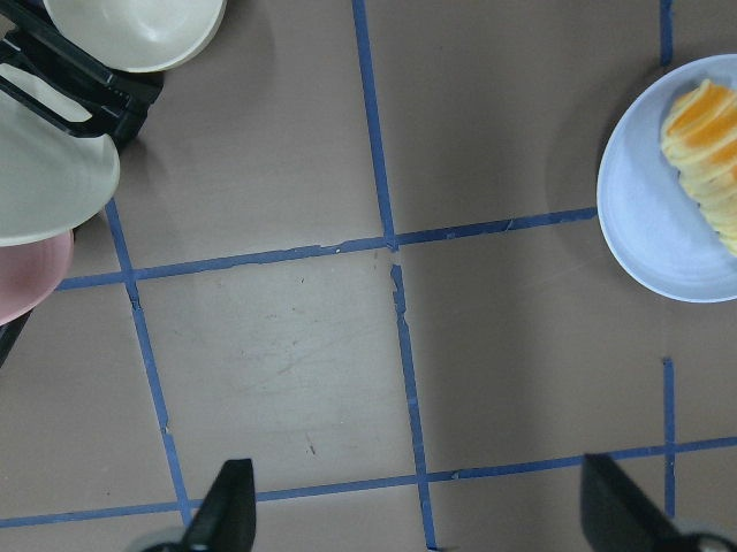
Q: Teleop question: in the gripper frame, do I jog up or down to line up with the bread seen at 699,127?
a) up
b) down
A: a
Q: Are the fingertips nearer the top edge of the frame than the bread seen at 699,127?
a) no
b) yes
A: a
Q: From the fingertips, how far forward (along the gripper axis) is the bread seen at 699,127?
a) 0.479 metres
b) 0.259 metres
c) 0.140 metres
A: b
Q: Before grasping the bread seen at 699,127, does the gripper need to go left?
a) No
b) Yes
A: a
